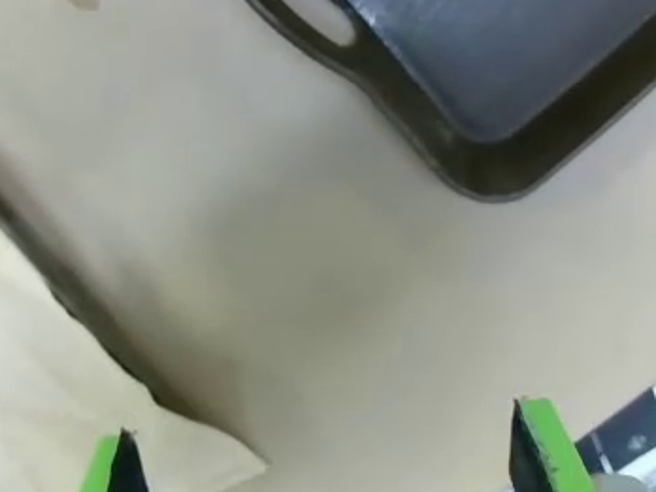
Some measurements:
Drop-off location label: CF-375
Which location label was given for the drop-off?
The drop-off location label is CF-375.

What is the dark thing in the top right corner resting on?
the pale tabletop

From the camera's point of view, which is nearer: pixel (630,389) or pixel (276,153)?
pixel (276,153)

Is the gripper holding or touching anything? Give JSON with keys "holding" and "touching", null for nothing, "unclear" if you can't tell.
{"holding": null, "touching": "unclear"}

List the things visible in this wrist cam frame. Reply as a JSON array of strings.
["dark tray or pan with a handle cutout", "cream cloth", "pale tabletop", "green and black gripper fingertips", "dark blue and white item at the right edge"]

